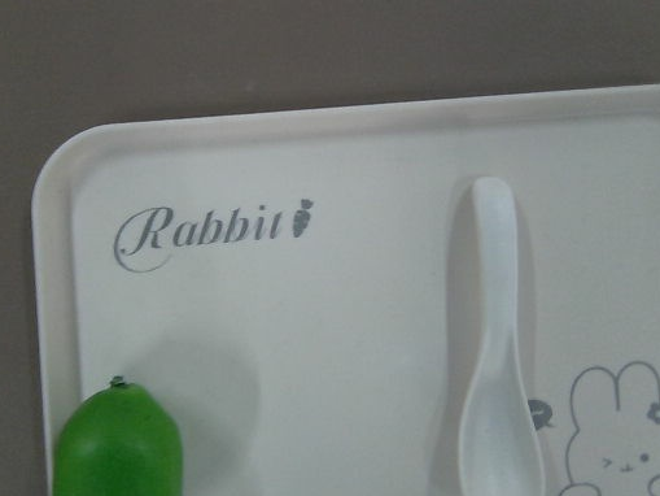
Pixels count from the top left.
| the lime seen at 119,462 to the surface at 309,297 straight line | 10.0 cm |
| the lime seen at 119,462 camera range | 22.0 cm |
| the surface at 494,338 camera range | 27.2 cm |
